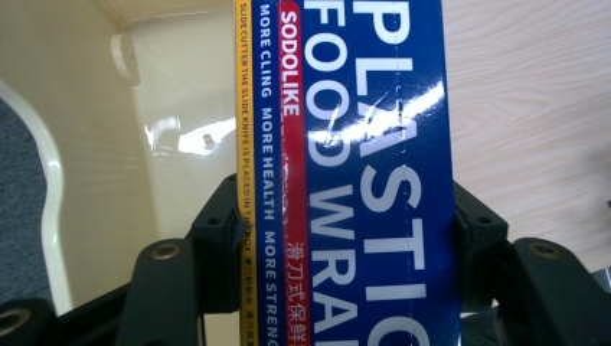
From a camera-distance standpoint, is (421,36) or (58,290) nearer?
(421,36)

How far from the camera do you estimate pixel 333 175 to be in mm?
80

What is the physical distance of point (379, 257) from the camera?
79mm

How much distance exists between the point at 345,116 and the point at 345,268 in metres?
0.039

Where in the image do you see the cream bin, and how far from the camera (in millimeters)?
(114, 144), 278 millimeters

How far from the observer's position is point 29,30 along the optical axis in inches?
7.98

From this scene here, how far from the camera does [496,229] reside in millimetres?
74

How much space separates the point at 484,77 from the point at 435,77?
0.386m

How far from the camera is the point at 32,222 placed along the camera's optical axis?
95.7cm

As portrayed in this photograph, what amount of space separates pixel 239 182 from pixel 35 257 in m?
1.226

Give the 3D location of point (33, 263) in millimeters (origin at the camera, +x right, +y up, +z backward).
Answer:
(-838, -277, -956)

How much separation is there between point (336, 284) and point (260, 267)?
0.020m

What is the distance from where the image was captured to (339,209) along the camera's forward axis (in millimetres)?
80

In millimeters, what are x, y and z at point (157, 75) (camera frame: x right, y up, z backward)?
(-163, 107, -342)

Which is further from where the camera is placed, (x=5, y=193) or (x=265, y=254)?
(x=5, y=193)

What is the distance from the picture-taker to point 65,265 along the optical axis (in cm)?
18.8

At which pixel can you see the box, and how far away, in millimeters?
(375, 166), 81 millimeters

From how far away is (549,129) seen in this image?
416 millimetres

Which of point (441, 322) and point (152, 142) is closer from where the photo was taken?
point (441, 322)
